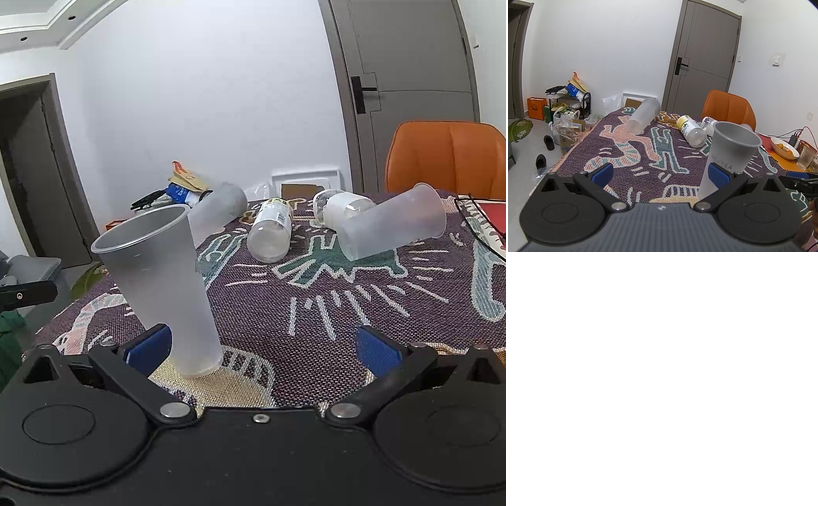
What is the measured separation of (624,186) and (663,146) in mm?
187

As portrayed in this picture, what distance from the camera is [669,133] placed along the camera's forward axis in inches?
19.49

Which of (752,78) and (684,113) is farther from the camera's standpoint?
(684,113)

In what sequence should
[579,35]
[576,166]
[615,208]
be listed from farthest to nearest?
[579,35] > [576,166] > [615,208]

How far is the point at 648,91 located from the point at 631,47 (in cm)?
62.8

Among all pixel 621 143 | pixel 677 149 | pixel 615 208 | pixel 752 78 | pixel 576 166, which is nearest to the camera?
pixel 615 208

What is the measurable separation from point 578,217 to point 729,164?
0.660 feet

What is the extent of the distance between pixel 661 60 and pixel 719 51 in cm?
80.7

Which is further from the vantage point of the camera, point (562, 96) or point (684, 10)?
point (562, 96)

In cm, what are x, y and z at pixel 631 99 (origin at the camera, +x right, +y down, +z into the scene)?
(-38.9, -39.0, 179.0)

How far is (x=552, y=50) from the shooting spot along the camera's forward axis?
1.425m

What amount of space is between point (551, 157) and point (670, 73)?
5.624ft

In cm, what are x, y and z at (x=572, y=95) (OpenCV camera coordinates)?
(-112.1, -43.4, 153.4)

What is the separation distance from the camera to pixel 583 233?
0.037 m

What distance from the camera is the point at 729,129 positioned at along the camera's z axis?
23.3 centimetres

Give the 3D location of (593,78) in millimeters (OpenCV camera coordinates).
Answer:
(-905, -700, 1692)

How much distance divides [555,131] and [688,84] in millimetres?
1627

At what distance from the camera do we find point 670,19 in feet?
4.697

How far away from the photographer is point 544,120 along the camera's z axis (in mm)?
1698

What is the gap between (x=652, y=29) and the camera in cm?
148.0

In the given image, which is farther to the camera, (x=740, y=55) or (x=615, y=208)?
(x=740, y=55)

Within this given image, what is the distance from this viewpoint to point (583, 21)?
1329 millimetres

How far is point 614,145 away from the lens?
1.214ft
